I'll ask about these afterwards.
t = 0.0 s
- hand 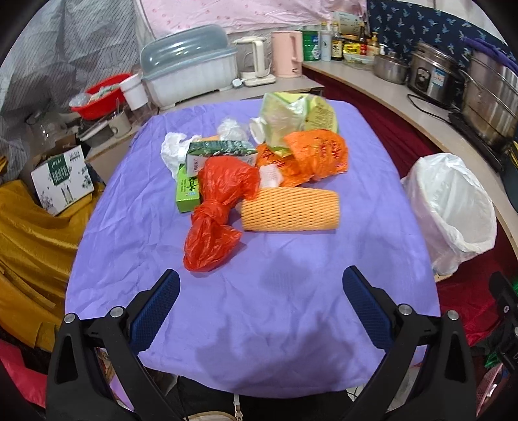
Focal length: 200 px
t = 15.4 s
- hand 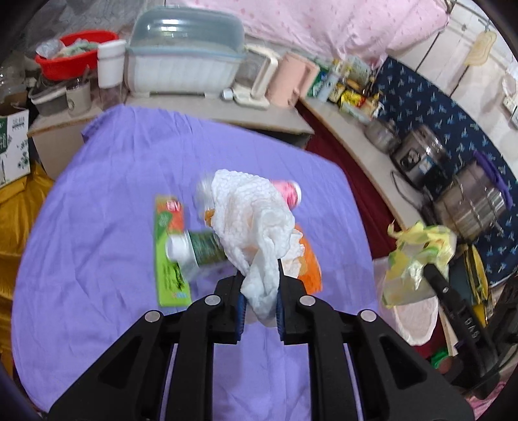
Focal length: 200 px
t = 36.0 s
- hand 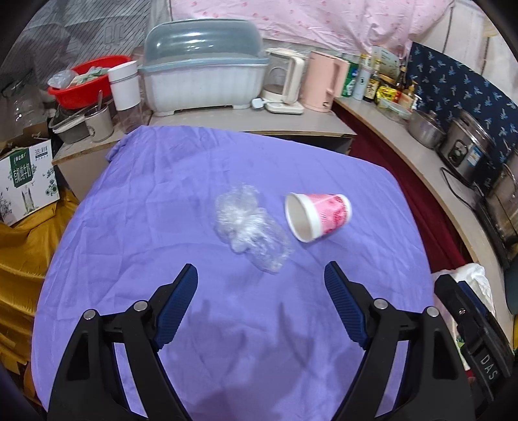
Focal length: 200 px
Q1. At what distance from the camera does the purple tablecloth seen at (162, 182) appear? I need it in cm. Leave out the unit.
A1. 31.0

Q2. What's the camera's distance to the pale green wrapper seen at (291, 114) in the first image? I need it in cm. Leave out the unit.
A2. 26.8

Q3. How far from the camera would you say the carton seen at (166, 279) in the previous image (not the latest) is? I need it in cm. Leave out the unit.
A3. 20.3

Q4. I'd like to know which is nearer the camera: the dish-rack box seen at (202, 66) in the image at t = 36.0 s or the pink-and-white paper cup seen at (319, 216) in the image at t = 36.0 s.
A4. pink-and-white paper cup

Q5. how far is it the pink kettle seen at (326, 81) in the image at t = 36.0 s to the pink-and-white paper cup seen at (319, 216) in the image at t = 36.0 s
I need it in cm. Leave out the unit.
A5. 61.9

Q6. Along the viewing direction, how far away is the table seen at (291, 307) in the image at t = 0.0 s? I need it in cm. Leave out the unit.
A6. 22.2

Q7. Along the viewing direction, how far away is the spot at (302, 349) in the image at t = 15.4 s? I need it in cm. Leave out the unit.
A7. 23.9

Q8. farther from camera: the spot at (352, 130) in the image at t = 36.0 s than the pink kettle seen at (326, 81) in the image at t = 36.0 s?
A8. Yes.

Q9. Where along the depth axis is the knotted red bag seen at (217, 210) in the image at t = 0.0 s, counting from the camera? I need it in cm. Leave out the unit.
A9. 25.2

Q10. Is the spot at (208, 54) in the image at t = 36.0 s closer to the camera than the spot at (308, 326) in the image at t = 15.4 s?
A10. No.

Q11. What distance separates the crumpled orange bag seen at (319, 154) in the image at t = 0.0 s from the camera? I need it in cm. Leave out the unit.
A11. 28.1

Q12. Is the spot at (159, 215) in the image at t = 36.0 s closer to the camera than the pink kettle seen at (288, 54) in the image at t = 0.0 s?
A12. Yes.

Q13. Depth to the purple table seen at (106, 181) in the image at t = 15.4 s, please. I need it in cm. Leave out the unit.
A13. 26.3

